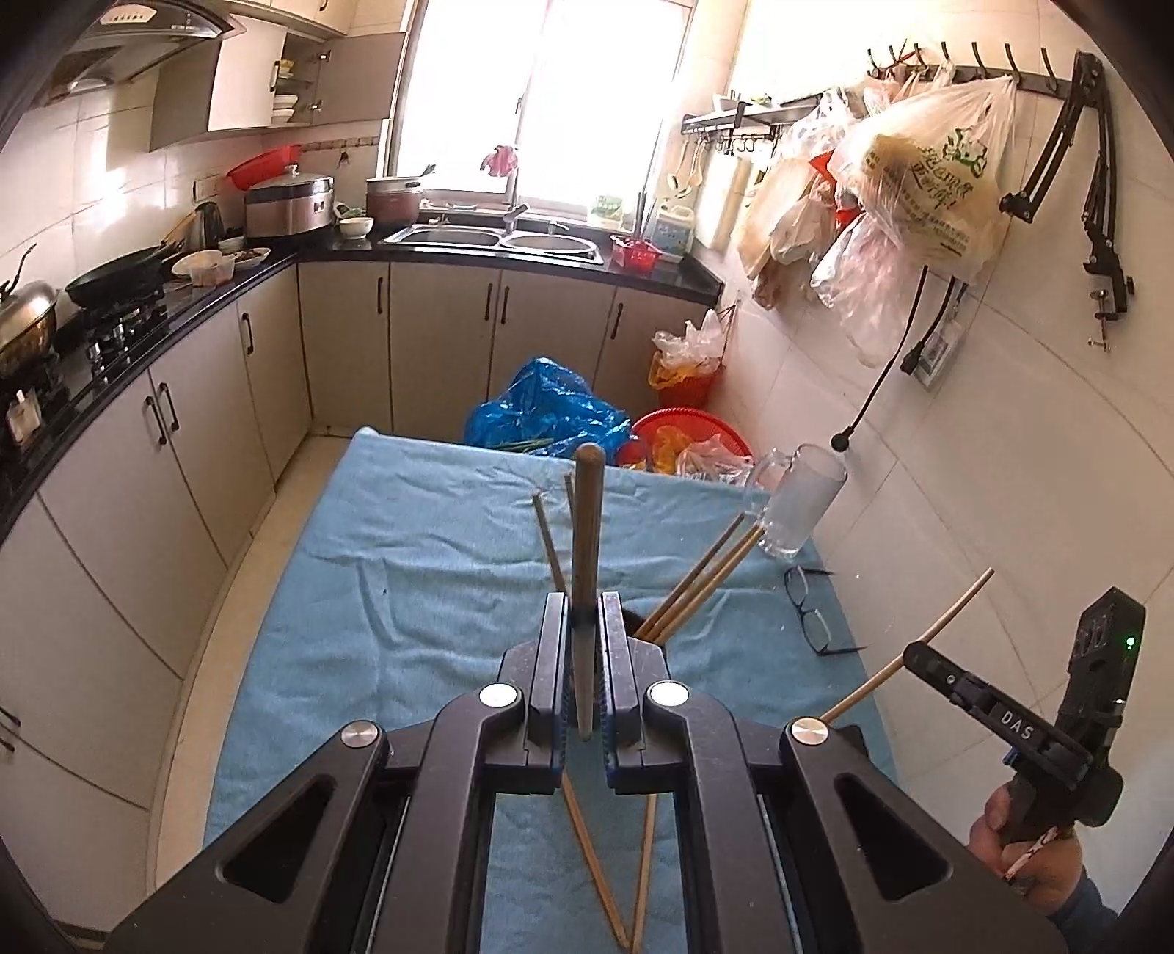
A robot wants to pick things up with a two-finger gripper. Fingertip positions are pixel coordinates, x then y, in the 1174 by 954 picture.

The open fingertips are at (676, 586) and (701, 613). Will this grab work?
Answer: No

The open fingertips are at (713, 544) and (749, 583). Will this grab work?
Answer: Yes

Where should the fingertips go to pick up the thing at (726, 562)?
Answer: [[706, 543], [751, 586]]

